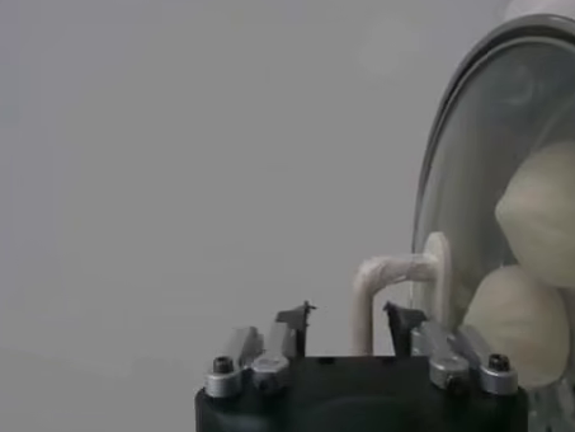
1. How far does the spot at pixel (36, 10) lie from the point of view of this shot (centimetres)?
58.9 centimetres
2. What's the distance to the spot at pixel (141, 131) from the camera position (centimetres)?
56.6 centimetres
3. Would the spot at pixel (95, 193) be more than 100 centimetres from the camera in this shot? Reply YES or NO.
NO
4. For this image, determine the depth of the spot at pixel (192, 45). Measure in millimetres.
581 millimetres
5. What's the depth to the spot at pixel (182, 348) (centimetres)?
53.4 centimetres
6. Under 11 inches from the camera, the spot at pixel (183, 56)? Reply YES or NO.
NO
